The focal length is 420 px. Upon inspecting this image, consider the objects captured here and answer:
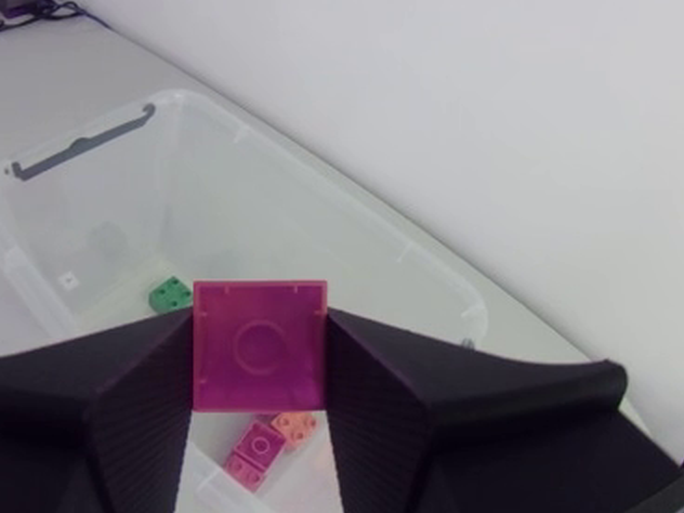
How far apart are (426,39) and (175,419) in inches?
18.93

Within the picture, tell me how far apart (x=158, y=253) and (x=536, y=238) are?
1.486 ft

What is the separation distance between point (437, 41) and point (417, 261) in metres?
0.306

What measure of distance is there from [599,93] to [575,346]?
0.365 m

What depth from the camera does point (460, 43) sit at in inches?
16.77

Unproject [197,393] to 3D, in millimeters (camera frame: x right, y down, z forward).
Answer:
(-32, 33, 92)

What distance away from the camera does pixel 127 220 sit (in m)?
0.325

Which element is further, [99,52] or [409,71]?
[99,52]

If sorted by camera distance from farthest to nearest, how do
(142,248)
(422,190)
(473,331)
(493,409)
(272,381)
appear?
(422,190) > (142,248) > (473,331) > (272,381) > (493,409)

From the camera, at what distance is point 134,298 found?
0.359 meters

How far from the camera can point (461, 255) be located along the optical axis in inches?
23.05

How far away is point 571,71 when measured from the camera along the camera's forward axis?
1.252 feet

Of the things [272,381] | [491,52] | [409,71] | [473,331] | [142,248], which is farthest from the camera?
[409,71]

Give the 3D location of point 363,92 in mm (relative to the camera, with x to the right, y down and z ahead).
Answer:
(33, -211, 520)

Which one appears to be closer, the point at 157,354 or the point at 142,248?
the point at 157,354

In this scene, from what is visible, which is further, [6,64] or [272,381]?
[6,64]

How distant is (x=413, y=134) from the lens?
20.54 inches

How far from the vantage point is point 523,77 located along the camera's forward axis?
0.413 meters

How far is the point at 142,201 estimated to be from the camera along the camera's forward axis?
0.327m

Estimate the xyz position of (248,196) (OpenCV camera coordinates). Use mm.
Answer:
(-70, -45, 308)

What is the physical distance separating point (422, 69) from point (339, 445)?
47.1 cm

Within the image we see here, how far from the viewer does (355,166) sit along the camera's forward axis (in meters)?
0.592

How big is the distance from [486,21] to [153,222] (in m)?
0.407
